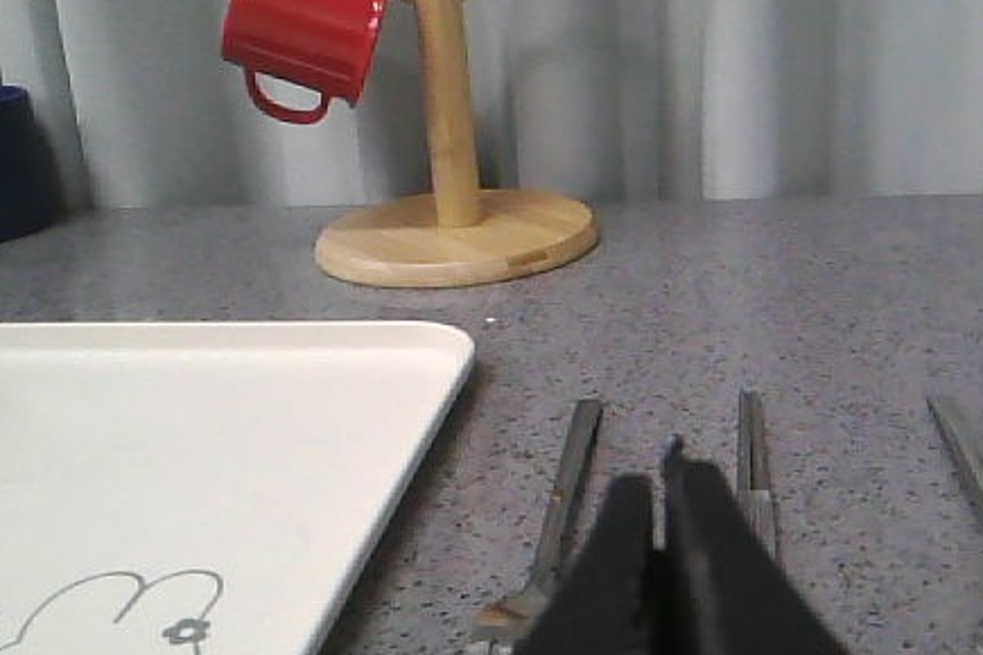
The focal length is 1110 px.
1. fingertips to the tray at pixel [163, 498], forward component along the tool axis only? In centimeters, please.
21
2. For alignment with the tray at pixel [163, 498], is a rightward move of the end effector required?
no
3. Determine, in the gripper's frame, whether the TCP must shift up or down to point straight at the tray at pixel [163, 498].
down
